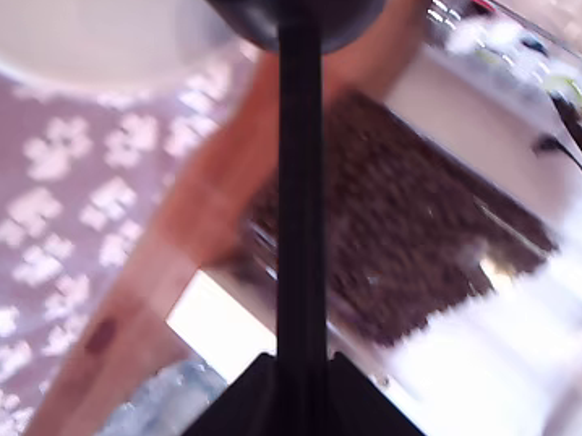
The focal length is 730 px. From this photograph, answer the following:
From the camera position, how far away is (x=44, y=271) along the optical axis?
36.7 centimetres

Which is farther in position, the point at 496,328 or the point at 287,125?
the point at 496,328

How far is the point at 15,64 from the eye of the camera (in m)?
0.145

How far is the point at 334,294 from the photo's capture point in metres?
0.507

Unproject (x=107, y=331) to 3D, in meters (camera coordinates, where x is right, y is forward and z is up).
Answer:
(-0.121, 0.485, -0.075)

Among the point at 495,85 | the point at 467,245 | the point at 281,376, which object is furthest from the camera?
the point at 495,85

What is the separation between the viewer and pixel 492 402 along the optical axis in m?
0.591

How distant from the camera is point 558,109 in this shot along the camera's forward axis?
50.2 centimetres

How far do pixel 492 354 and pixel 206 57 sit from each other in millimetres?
471

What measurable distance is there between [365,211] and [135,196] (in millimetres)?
180

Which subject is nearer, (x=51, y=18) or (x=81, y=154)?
(x=51, y=18)

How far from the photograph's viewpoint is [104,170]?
13.87 inches

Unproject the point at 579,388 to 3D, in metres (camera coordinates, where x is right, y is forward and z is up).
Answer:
(0.222, 0.567, -0.131)

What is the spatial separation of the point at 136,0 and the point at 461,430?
0.510 m

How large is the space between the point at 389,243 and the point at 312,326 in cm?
38.4

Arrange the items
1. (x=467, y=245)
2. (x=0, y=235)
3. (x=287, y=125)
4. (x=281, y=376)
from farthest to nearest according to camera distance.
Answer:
(x=467, y=245)
(x=0, y=235)
(x=287, y=125)
(x=281, y=376)

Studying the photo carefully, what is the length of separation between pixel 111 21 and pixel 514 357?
0.496m

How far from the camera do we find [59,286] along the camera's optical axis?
38.8 centimetres

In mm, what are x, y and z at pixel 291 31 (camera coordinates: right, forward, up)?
(0, 160, 41)

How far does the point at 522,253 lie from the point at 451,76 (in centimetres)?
17.7

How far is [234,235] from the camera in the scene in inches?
21.85

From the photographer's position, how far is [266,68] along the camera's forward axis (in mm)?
422
